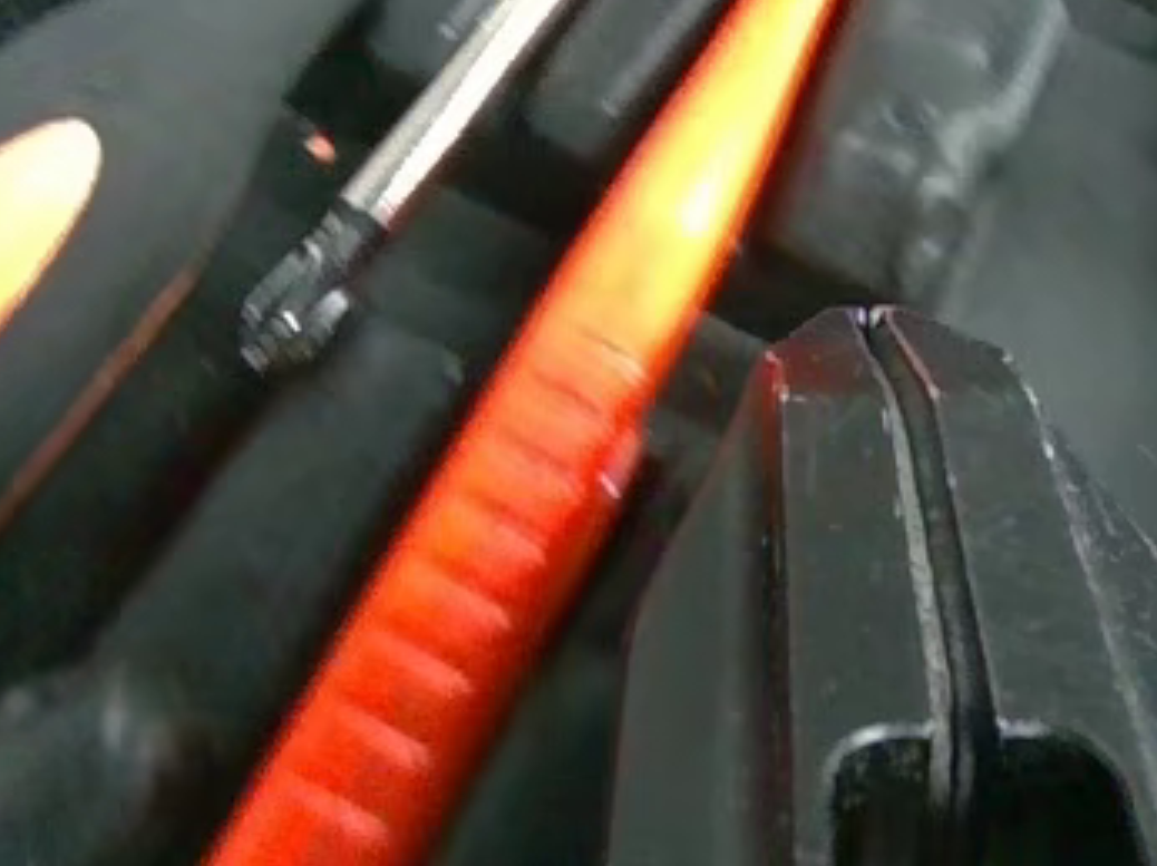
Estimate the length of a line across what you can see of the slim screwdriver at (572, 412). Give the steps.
Actual size ≈ 1.2 cm
Opposite edges: (499, 370), (640, 452)
Apparent size = √((640 − 499)² + (452 − 370)²) = 163 px
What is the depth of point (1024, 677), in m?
0.060
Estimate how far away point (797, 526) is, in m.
0.067
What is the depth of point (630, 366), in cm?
10.0
